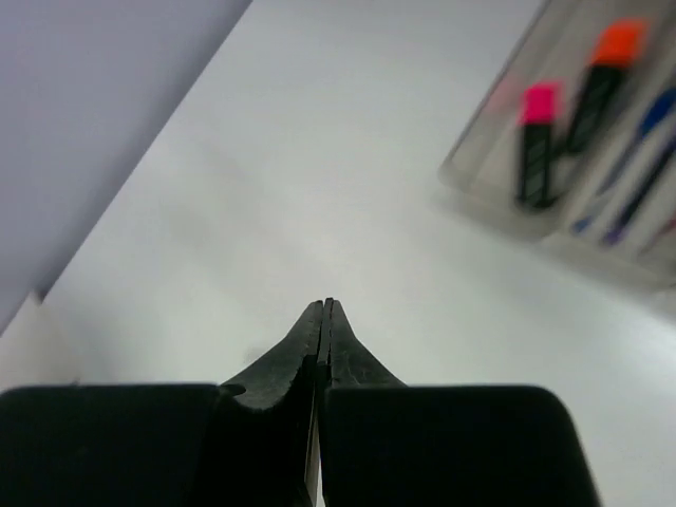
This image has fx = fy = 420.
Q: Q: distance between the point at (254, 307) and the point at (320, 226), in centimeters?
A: Roughly 10.2 cm
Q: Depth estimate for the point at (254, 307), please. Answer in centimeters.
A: Roughly 40.4 cm
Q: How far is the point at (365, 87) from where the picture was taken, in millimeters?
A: Roughly 412 mm
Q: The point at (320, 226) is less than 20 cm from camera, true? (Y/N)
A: N
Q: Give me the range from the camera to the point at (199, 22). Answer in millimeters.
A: Roughly 527 mm
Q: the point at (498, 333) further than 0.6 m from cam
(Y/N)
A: N
